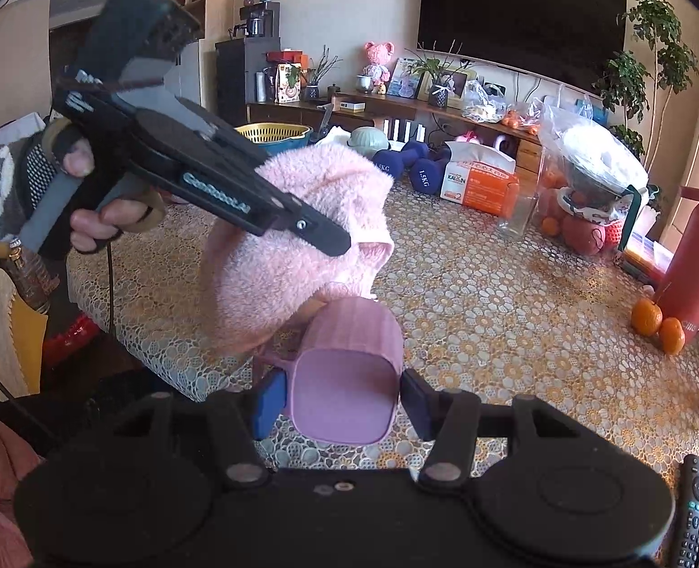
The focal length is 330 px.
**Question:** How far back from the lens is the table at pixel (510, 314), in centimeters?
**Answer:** 34.1 cm.

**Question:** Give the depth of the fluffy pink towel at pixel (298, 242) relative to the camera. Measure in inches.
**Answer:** 6.8 in.

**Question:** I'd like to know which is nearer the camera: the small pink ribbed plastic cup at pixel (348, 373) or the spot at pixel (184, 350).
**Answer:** The small pink ribbed plastic cup at pixel (348, 373).

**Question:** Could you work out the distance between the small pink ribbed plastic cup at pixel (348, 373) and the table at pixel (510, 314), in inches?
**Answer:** 10.8 in.

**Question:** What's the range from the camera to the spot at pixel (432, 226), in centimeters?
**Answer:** 48.5 cm.

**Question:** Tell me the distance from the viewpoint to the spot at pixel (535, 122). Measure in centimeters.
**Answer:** 140.9 cm.

